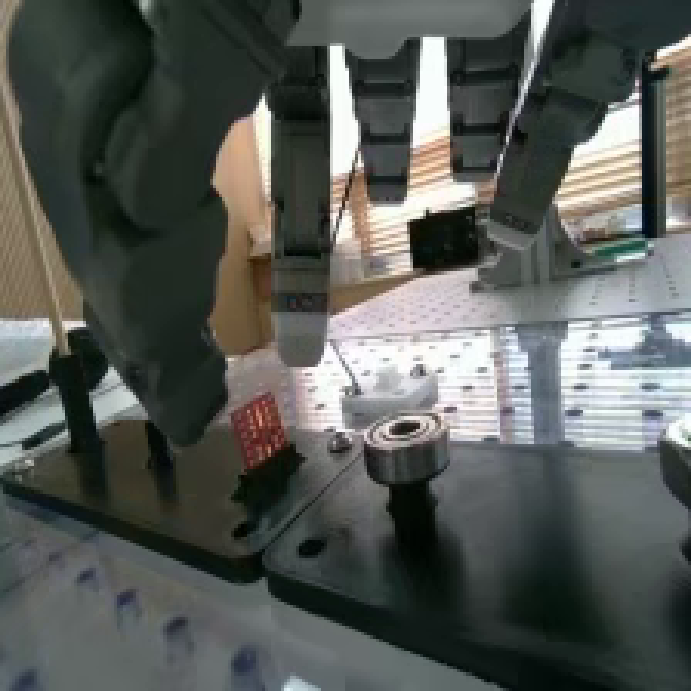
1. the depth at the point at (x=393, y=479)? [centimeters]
10.9cm.
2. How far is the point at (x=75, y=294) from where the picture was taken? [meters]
2.312m.
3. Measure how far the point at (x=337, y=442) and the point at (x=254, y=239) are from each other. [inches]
139.4in.
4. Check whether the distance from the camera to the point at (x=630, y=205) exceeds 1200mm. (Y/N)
Y.
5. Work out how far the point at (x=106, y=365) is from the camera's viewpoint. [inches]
34.8in.
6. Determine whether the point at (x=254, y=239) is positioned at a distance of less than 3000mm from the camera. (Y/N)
N.
